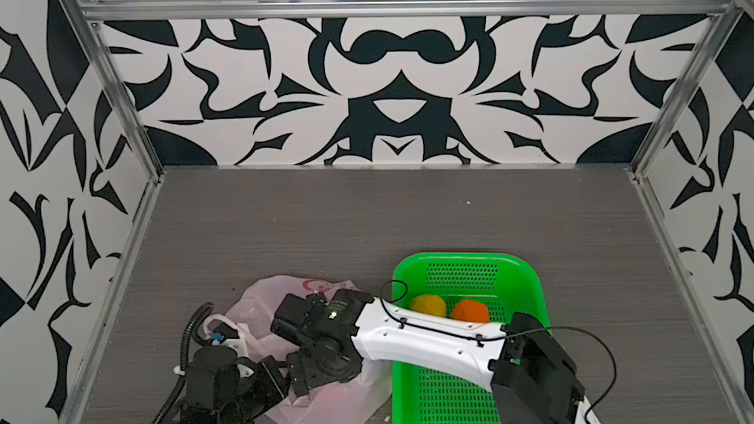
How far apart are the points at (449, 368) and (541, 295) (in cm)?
38.8
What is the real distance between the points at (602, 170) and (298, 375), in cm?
90.5
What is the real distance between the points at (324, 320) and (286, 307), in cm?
8.5
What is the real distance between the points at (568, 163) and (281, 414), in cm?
91.3
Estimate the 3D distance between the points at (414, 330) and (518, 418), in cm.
14.3
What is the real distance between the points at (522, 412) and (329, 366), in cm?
29.8
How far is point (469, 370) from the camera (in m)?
0.552
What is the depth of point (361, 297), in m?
0.651
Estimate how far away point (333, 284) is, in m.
0.962
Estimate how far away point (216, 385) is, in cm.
64.9
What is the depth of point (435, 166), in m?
1.283
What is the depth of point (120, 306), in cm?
103.7
